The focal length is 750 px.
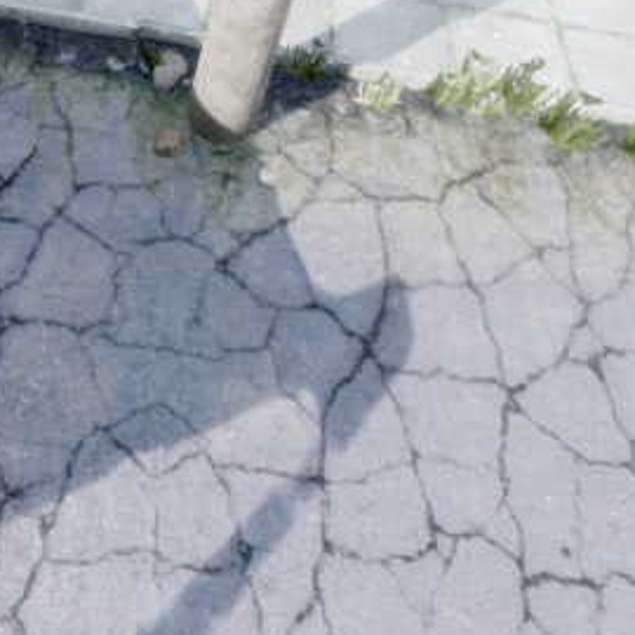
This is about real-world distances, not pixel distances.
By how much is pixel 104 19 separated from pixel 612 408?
414cm

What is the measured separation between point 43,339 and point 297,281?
62.1 inches

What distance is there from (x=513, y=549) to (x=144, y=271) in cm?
243

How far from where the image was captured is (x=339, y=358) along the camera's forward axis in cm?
462

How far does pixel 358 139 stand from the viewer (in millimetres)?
5406

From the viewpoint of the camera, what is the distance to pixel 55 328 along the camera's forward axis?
4167 mm

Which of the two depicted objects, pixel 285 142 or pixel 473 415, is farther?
pixel 285 142

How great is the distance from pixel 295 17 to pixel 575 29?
2493 mm

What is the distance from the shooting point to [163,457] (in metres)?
4.08

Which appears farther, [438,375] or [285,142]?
[285,142]

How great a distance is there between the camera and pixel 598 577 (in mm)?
4546

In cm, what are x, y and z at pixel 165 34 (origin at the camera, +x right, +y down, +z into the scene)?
(-111, -208, 519)

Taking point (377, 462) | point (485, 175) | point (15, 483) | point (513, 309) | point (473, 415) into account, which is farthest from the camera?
point (485, 175)

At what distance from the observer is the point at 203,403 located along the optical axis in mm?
4262

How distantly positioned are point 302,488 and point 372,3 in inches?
157

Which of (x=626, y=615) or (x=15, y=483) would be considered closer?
(x=15, y=483)

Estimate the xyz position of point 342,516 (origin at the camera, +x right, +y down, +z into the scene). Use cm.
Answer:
(8, 97, 425)

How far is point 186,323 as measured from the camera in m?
4.42

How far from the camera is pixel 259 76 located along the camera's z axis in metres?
4.52

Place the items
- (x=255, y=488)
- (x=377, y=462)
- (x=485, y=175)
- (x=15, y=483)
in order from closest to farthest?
(x=15, y=483)
(x=255, y=488)
(x=377, y=462)
(x=485, y=175)

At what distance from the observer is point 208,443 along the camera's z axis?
418 cm

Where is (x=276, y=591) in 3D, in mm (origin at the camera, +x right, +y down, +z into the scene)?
(-245, 1269, 4001)

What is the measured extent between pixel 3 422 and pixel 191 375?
1.04 m
